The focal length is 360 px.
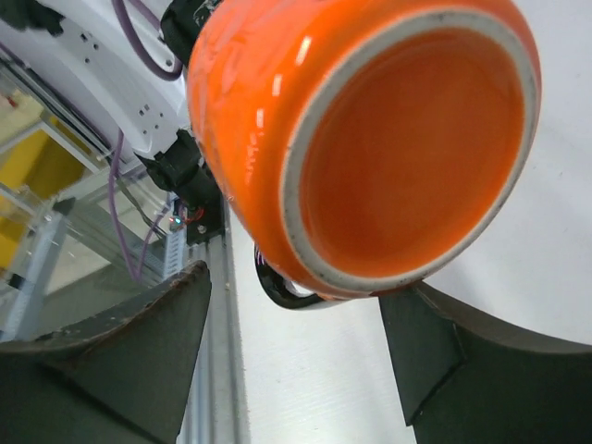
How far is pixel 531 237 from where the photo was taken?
0.36 m

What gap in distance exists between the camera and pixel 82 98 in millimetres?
747

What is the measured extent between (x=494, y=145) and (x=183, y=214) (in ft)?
2.00

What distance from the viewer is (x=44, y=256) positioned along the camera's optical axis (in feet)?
2.44

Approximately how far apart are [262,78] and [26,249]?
0.96m

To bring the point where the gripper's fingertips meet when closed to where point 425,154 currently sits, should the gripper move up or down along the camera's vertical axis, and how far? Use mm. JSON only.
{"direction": "up", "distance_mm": 35}

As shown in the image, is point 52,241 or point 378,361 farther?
point 52,241

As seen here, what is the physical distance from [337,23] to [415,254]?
6.2 cm

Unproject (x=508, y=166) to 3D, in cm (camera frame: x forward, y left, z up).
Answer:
(9.1, -5.4, 1.5)

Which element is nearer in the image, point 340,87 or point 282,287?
point 340,87

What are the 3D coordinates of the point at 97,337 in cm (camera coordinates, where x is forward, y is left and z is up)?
(7.1, 4.0, -2.3)

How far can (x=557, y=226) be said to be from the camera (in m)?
0.36

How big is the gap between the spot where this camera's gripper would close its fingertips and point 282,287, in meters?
0.01

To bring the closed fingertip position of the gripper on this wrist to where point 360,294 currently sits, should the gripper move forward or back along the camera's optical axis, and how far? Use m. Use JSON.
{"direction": "back", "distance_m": 0.055}

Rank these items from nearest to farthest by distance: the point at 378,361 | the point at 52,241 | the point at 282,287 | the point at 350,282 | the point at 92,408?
the point at 92,408, the point at 350,282, the point at 282,287, the point at 378,361, the point at 52,241

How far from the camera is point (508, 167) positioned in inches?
3.58

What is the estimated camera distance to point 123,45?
0.32m

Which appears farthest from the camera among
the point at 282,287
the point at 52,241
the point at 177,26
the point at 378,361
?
the point at 52,241

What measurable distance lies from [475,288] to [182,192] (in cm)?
45.7

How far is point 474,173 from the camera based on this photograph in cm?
9.3

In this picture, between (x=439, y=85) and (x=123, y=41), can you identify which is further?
(x=123, y=41)

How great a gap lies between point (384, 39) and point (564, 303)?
1.157ft

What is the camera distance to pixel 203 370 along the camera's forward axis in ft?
1.41

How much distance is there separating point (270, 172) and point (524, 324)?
0.34m

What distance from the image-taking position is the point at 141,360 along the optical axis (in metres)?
0.08

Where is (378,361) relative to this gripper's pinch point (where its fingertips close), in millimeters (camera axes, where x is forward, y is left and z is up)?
(204, -82, -117)

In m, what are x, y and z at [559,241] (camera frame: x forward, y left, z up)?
(0.350, -0.257, -0.017)
